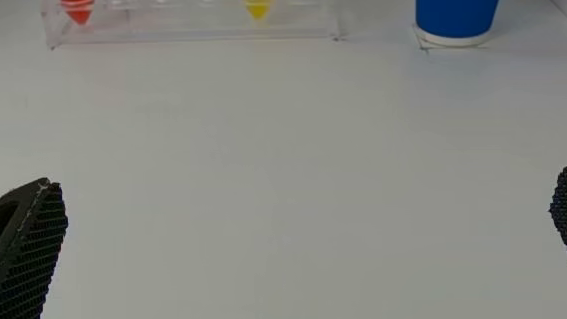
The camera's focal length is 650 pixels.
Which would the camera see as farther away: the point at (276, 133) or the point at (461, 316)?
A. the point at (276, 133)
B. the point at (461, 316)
A.
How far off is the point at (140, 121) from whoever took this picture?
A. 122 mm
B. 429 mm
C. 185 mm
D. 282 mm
B.
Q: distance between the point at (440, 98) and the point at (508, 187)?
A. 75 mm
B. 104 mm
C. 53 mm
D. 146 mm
B.
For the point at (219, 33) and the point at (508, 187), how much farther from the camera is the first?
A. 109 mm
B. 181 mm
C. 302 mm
B.
